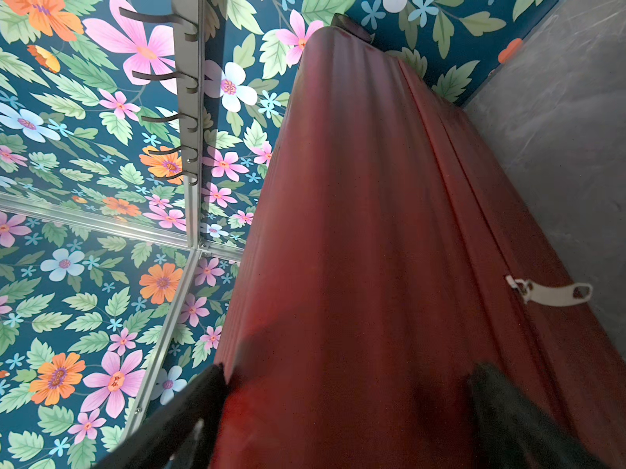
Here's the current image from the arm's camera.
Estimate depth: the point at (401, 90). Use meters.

0.235

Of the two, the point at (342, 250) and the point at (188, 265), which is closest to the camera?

point at (342, 250)

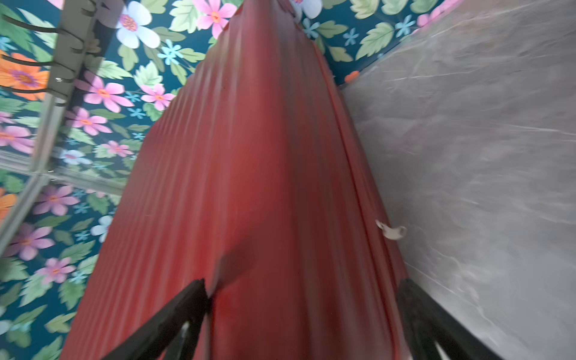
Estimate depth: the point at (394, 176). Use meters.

0.312

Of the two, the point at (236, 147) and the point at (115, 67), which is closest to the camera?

point at (236, 147)

